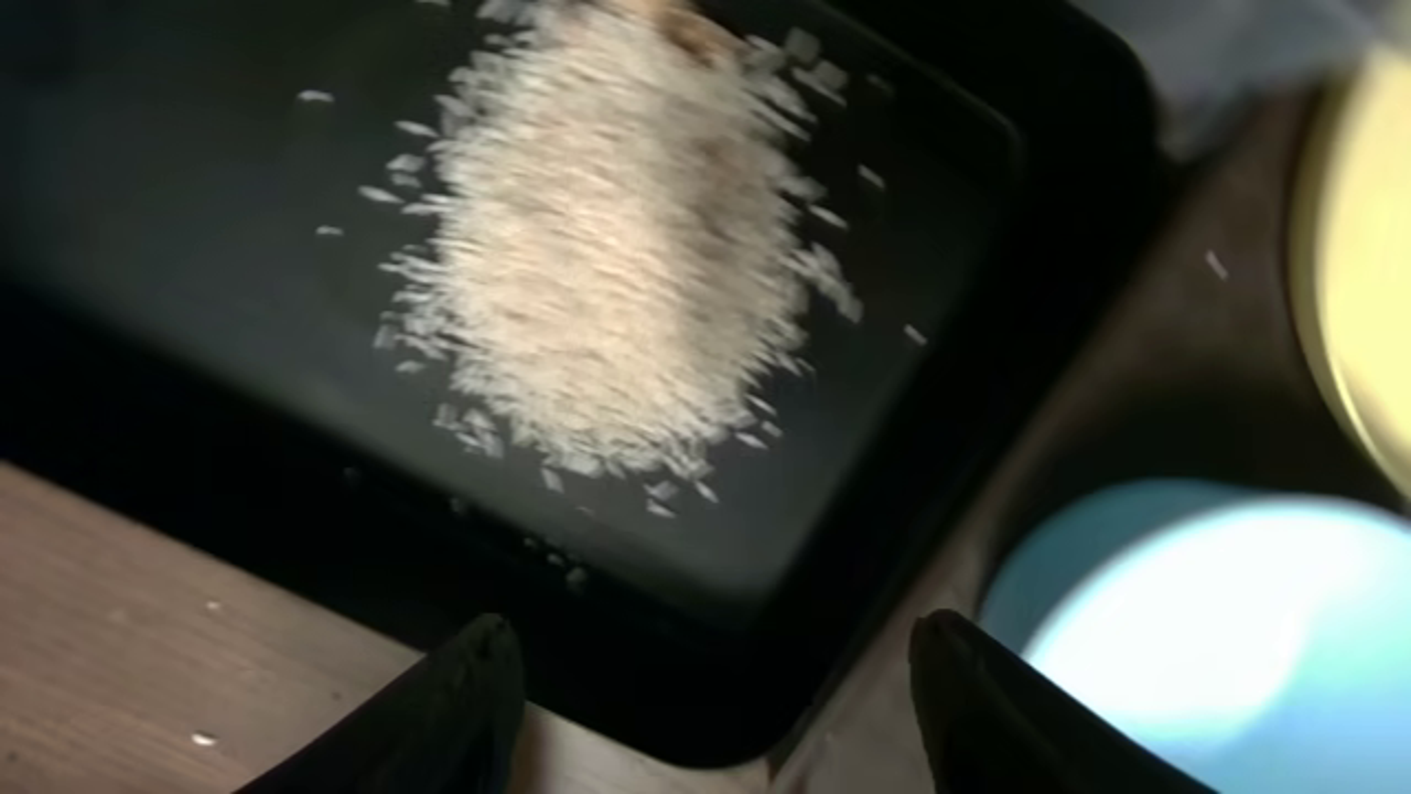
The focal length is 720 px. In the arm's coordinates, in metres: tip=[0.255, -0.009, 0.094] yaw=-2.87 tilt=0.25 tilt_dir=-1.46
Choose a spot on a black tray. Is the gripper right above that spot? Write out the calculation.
Black tray: pixel (208, 398)
Spot straight below the gripper: (692, 442)
Error right in the picture ~ -0.131 m
Error up in the picture ~ 0.011 m
Picture right, in the arm's axes = (cos(yaw), sin(yaw)) = (cos(-2.87), sin(-2.87)) = (-0.963, -0.268)
Picture up, in the arm's axes = (-sin(yaw), cos(yaw)) = (0.268, -0.963)
Move = error right * picture right + error up * picture up = -0.131 * (-0.963, -0.268) + 0.011 * (0.268, -0.963) = (0.129, 0.025) m
Target = tip + move = (0.255, -0.009) + (0.129, 0.025) = (0.384, 0.016) m
Length of the move = sqrt(0.129**2 + 0.025**2) = 0.131 m
Lined up (within 0.02 m)? 0.131 >= 0.02, so no
